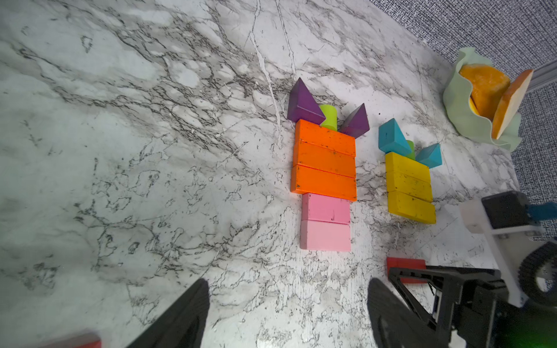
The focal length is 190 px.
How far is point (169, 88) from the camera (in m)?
0.20
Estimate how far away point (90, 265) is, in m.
0.14
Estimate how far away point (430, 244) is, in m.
0.31
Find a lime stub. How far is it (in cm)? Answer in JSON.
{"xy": [328, 116], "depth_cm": 26.0}
